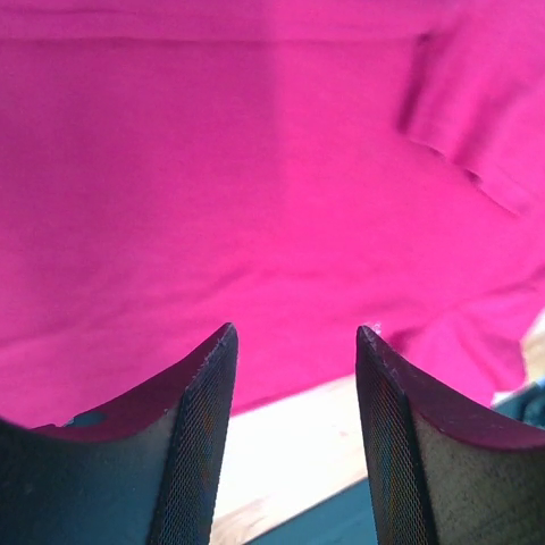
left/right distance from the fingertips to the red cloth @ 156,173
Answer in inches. Left by 2.7 in.
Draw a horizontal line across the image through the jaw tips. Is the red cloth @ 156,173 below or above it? Above.
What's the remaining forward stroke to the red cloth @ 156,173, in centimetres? Around 9.7 cm.
